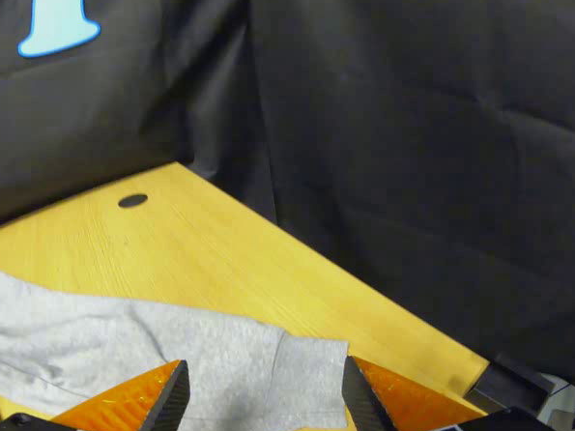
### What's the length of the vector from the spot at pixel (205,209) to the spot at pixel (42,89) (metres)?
roughly 0.468 metres

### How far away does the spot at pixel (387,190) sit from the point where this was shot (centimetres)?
roughly 70.5 centimetres

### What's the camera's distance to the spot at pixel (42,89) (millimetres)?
roughly 436 millimetres

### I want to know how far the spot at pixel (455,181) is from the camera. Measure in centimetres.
roughly 57.9 centimetres

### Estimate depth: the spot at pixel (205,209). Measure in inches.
roughly 20.1 inches

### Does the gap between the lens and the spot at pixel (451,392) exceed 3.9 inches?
yep

